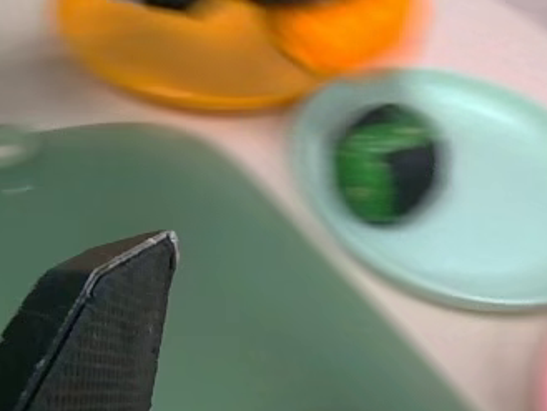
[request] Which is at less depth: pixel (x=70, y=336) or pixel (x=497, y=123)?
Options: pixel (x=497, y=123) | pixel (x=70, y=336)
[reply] pixel (x=70, y=336)
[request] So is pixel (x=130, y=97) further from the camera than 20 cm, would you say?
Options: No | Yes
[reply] Yes
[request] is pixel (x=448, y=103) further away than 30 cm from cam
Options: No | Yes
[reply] Yes
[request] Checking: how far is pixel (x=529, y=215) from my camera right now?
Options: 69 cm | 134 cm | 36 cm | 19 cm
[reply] 36 cm
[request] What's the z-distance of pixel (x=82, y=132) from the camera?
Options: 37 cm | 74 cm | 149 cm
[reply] 37 cm
